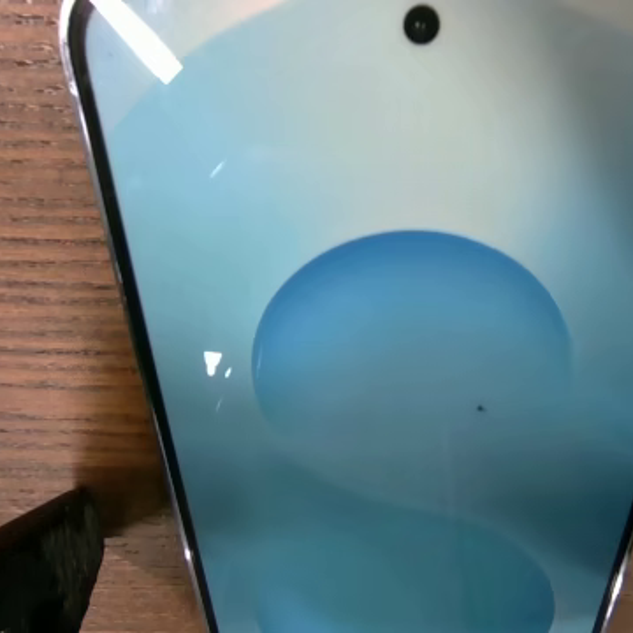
| jaw tip to the phone @ (422,187) distance | 5.9 centimetres |
